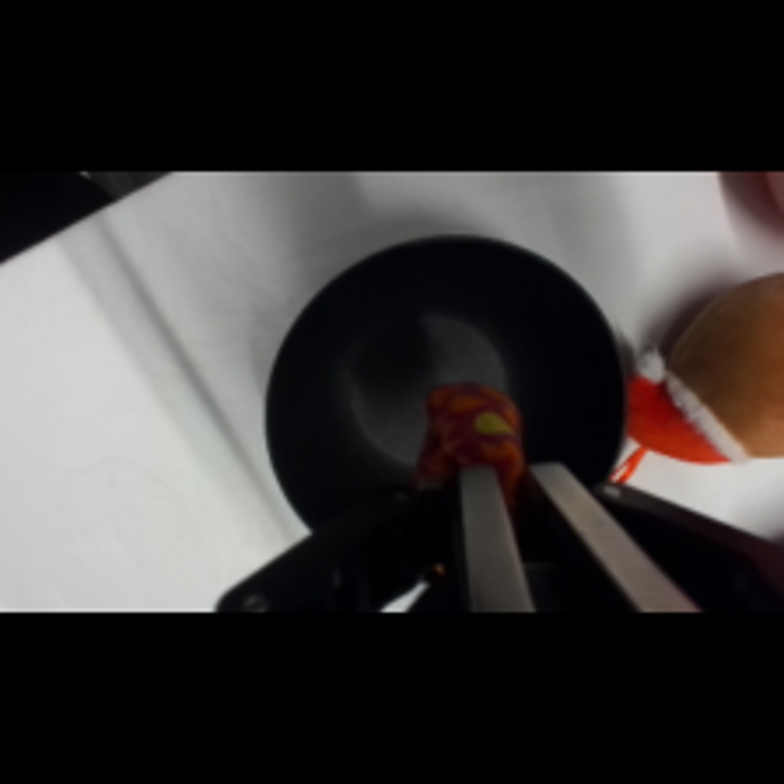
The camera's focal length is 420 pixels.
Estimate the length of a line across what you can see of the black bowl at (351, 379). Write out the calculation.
True size: about 16.2 cm
Edge pixels: (269, 399), (615, 346)
Apparent size = sqrt((615 - 269)^2 + (399 - 346)^2) = 350 px
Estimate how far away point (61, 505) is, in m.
0.262
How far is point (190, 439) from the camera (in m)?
0.257
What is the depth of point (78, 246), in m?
0.229
